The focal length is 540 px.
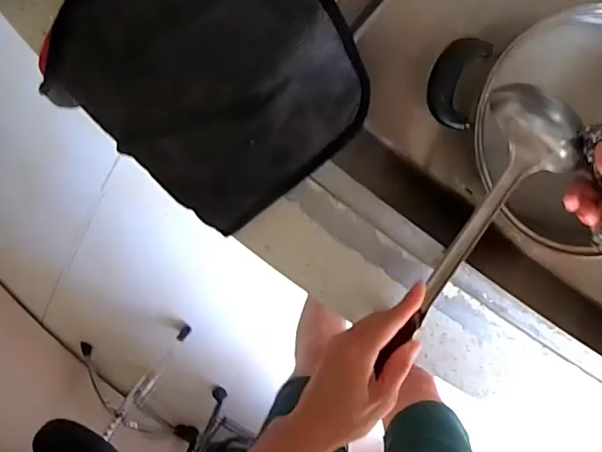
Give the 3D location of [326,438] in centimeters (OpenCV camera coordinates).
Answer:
(1.0, 16.2, 39.1)

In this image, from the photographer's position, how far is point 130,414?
1.345m

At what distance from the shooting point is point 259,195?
0.448m

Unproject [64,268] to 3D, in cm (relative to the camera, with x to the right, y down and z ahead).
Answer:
(-72.8, 14.7, 151.6)

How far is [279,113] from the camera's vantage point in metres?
0.424

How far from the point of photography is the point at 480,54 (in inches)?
17.31

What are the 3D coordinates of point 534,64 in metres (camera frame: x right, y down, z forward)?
(0.256, -0.180, 0.539)

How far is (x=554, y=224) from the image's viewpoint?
0.604 metres

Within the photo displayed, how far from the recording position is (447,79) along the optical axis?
0.450 meters

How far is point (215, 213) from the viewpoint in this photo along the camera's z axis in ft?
1.509

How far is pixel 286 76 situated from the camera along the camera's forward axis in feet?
1.364

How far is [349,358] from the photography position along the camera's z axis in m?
0.396
